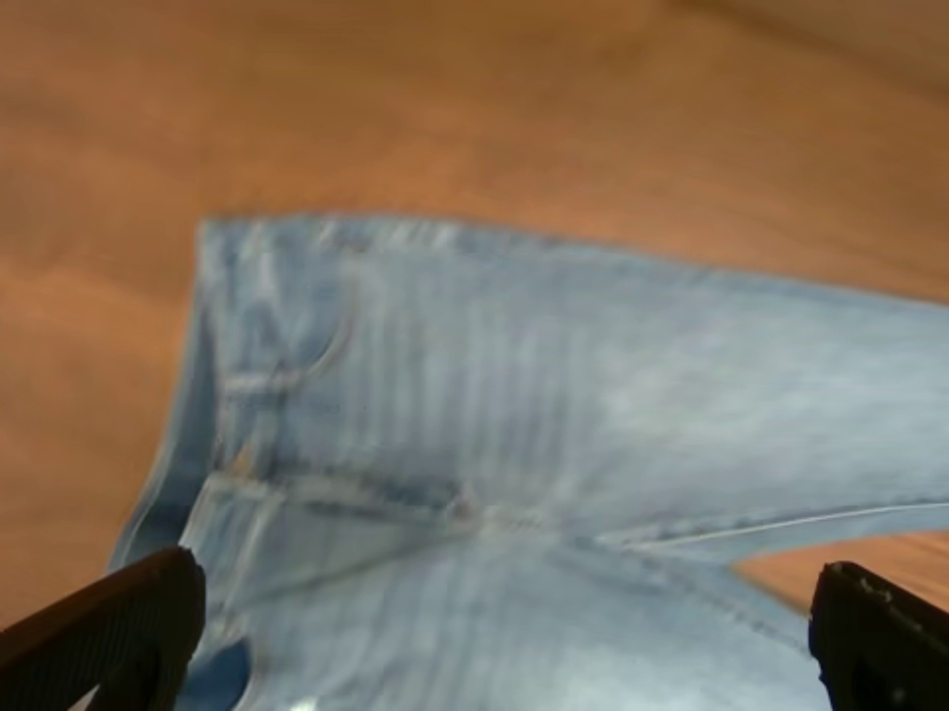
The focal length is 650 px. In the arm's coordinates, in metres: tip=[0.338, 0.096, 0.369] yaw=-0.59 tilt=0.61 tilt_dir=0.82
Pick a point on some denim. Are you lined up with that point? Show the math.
Denim: pixel (507, 423)
Where the gripper would land, going straight down: (452, 479)
Error right in the picture ≈ 0.040 m
Error up in the picture ≈ 0.041 m
Picture right, in the arm's axes = (cos(yaw), sin(yaw)) = (cos(-0.59), sin(-0.59)) = (0.831, -0.556)
Picture up, in the arm's axes = (-sin(yaw), cos(yaw)) = (0.556, 0.831)
Move = error right × picture right + error up × picture up = 0.040 × (0.831, -0.556) + 0.041 × (0.556, 0.831) = (0.056, 0.012) m
Goal = tip + move = (0.338, 0.096) + (0.056, 0.012) = (0.394, 0.108) m
Distance to move = √(0.056² + 0.012²) = 0.057 m
Lined up (within 0.02 m)? 0.057 ≥ 0.02, so no
